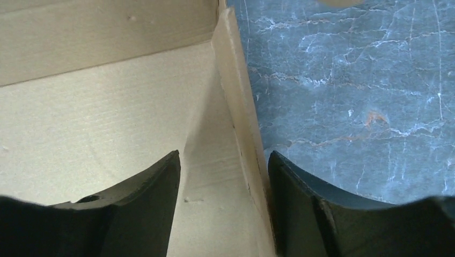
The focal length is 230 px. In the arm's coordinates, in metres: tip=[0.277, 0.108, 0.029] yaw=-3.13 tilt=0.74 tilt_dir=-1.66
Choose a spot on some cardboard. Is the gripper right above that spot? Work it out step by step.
Cardboard: at (125, 89)
Spot straight below the gripper: (221, 148)
Error right in the picture: about -0.066 m
Error up in the picture: about 0.042 m
Picture right, in the arm's axes = (cos(yaw), sin(yaw)) = (cos(-3.13), sin(-3.13)) = (-1.000, -0.012)
Picture up, in the arm's axes = (-sin(yaw), cos(yaw)) = (0.012, -1.000)
Move = error right * picture right + error up * picture up = -0.066 * (-1.000, -0.012) + 0.042 * (0.012, -1.000) = (0.067, -0.041) m
Target = tip + move = (0.277, 0.108) + (0.067, -0.041) = (0.344, 0.067) m
Length of the move = sqrt(0.067^2 + (-0.041)^2) = 0.079 m
Lined up (within 0.02 m)? 0.079 >= 0.02, so no
